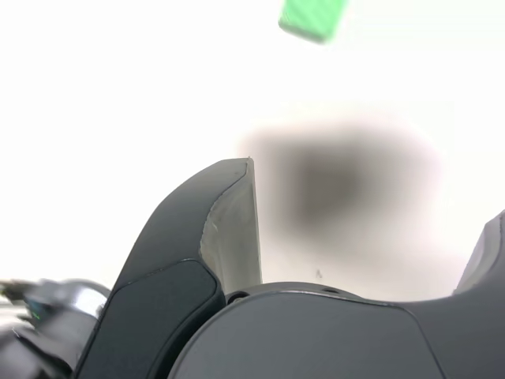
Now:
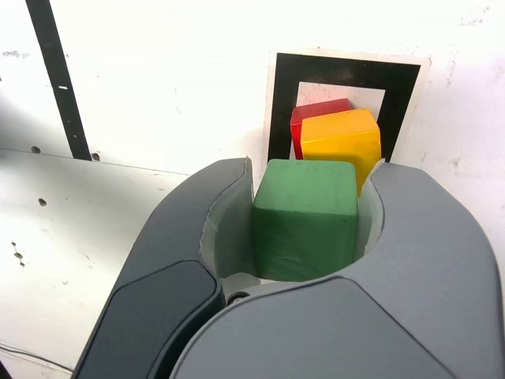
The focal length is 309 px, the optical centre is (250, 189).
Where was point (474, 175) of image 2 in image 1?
out of view
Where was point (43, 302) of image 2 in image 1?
out of view
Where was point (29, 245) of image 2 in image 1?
out of view
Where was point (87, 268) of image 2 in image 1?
out of view
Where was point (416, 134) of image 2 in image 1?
out of view
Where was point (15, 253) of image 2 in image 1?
out of view
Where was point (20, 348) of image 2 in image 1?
out of view
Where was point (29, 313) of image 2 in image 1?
out of view
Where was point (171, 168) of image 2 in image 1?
out of view
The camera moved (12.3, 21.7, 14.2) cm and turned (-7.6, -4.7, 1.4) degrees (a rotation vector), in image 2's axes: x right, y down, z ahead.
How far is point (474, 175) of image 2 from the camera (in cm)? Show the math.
Match in image 1: out of view, so can't triangulate
Depth ≈ 23.8 cm
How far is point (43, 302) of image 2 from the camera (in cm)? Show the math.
Match in image 1: out of view, so can't triangulate
Depth ≈ 44.8 cm
